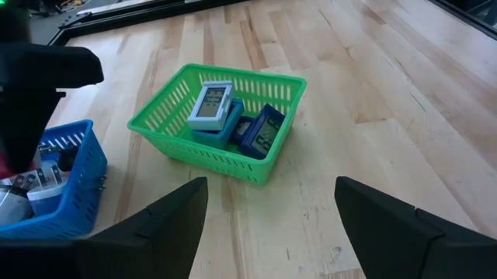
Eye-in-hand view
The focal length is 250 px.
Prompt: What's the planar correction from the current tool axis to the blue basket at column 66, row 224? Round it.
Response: left 16 centimeters, then down 8 centimeters

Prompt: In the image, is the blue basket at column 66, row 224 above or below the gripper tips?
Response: below

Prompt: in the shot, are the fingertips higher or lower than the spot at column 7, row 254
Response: higher

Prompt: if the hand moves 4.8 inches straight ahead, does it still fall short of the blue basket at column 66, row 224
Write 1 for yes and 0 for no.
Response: 0

